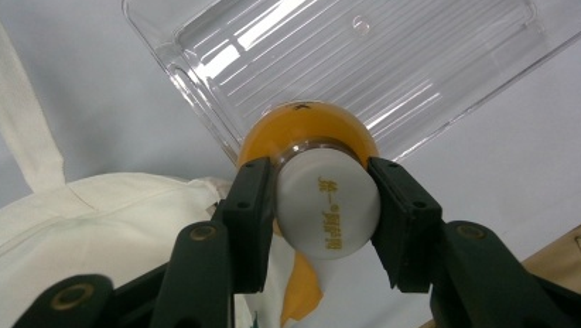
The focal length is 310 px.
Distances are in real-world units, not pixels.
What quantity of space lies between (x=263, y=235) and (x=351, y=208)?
0.088 feet

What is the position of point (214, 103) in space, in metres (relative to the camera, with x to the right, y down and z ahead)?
(-0.060, -0.047, 0.239)

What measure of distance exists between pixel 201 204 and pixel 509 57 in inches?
10.58

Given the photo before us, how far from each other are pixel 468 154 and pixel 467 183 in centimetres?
2.5

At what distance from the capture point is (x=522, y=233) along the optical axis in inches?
11.22

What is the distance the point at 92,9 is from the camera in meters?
0.219

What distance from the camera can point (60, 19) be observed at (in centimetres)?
21.9

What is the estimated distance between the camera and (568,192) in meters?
0.280

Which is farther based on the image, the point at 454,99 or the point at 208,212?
the point at 454,99

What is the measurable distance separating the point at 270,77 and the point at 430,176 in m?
0.160

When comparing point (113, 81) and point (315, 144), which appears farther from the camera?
point (113, 81)

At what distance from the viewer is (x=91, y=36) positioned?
223mm

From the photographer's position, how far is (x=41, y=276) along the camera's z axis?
19.2 centimetres

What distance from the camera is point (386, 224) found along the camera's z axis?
0.284 ft

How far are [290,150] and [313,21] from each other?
159mm

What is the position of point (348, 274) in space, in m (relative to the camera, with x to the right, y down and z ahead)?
(0.053, 0.101, 0.279)

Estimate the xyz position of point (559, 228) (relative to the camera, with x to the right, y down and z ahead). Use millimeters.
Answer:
(253, 61, 287)

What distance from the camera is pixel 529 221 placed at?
0.283 meters

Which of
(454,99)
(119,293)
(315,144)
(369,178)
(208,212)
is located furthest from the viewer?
(454,99)

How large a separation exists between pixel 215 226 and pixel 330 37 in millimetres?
203

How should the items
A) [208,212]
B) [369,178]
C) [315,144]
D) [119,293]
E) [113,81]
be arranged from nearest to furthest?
[119,293] → [369,178] → [315,144] → [208,212] → [113,81]

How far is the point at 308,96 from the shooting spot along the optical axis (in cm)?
24.3

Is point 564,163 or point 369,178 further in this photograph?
point 564,163
